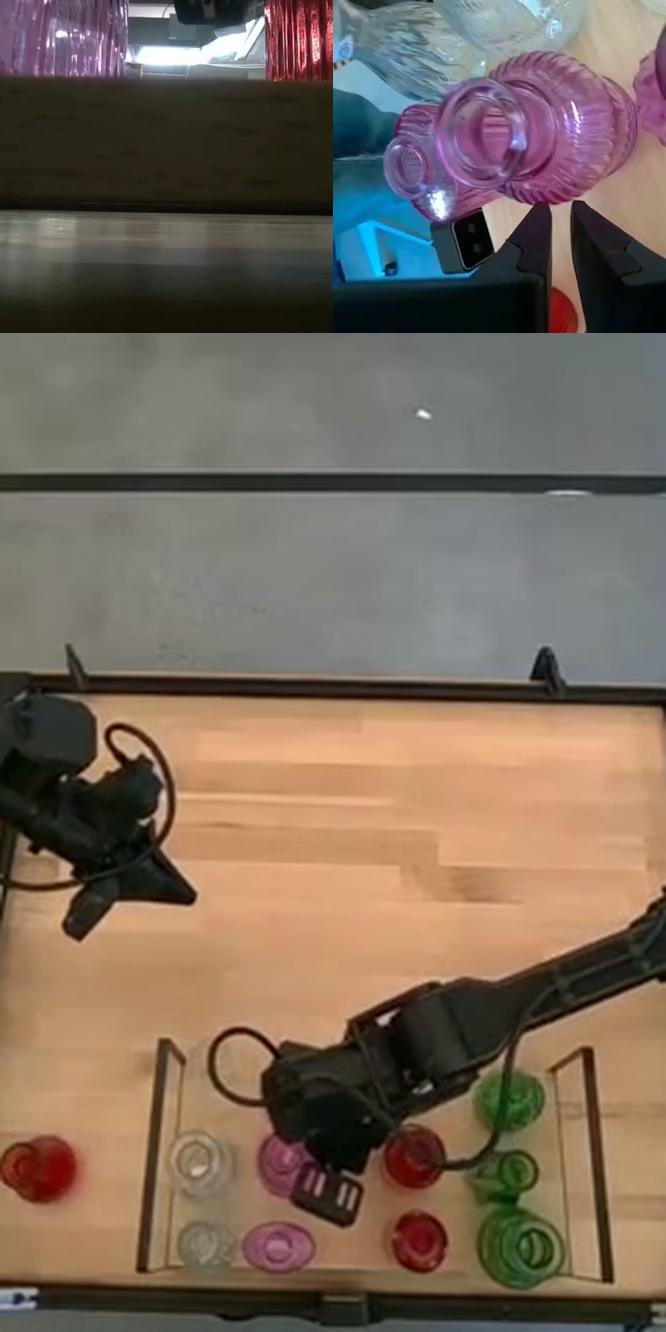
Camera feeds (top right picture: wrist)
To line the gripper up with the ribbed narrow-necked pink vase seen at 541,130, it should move 0.7 cm to the left and 3.1 cm up.
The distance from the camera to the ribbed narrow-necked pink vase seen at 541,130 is 10.1 cm.
